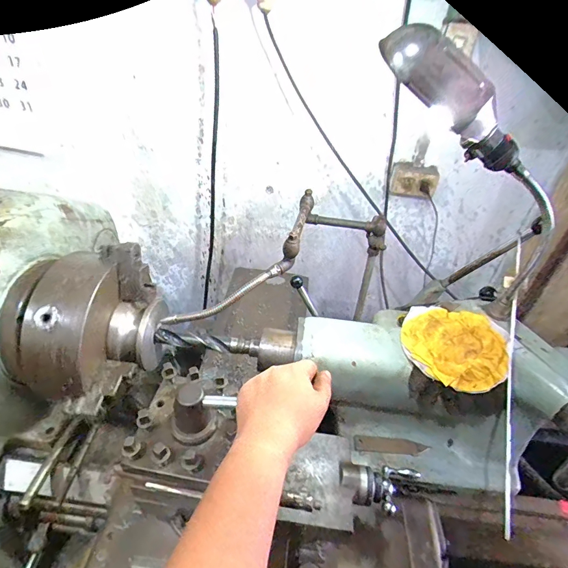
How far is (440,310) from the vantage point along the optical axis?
0.654 m

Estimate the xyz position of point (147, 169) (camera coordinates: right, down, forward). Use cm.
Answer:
(-41.6, -34.8, 111.7)

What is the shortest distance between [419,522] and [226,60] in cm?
107.6

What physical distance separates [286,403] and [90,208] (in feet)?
2.085

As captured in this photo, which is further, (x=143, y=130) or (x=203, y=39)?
(x=143, y=130)

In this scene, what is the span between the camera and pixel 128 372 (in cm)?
58.7

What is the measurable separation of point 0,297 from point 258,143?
74.0cm

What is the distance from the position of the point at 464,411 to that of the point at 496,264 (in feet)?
2.320

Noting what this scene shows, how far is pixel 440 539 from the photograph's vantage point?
61.3 cm

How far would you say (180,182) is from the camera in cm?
114.3

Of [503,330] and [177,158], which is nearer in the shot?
[503,330]

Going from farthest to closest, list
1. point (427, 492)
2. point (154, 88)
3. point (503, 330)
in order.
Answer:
1. point (154, 88)
2. point (427, 492)
3. point (503, 330)

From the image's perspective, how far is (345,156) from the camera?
3.354 ft

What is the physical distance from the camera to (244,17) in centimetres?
84.2

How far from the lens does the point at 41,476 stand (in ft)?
2.112

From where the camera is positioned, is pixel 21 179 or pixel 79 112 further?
pixel 21 179

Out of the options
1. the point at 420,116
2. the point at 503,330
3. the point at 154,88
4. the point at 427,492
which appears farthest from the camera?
the point at 154,88

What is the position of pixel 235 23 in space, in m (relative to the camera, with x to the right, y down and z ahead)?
(-0.113, -0.608, 0.854)

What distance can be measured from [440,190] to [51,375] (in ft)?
3.453

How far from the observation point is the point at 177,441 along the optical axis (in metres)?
0.484

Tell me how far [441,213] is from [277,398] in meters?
0.950

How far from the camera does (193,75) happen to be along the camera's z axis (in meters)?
0.946

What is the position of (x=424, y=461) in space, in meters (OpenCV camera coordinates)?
(0.250, 0.316, 0.650)
